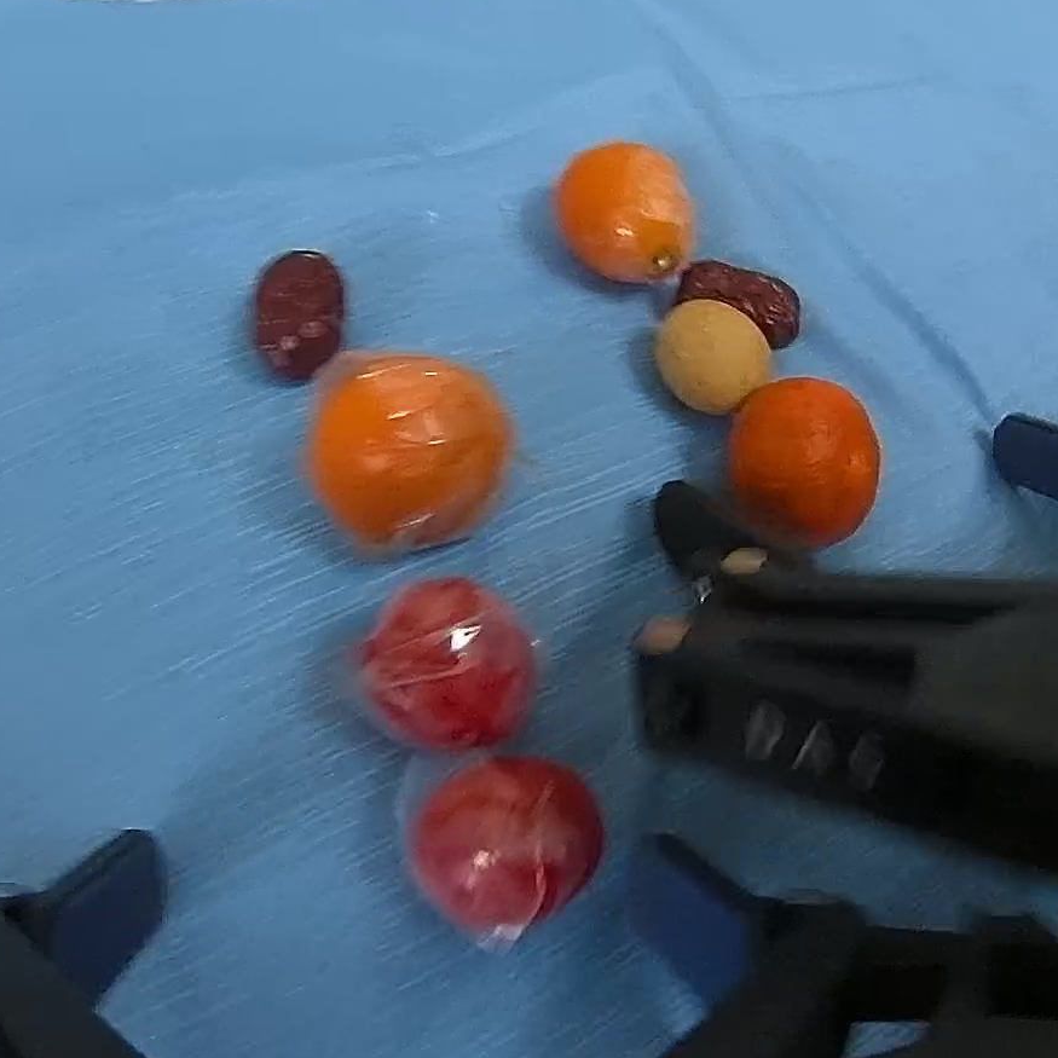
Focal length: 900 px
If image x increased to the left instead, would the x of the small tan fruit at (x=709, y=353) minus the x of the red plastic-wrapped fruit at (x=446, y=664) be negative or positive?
negative
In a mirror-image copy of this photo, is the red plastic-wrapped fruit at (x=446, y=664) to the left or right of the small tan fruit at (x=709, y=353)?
right
